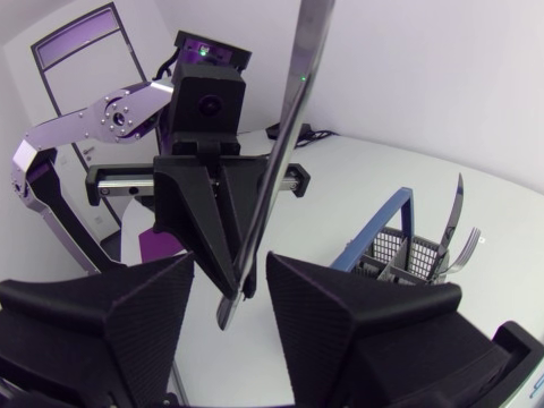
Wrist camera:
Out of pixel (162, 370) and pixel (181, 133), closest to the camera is pixel (162, 370).
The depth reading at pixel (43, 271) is 124.0 centimetres.
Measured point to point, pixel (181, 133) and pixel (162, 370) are 14.2 centimetres apart.
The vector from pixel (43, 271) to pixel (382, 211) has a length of 202.3 centimetres.
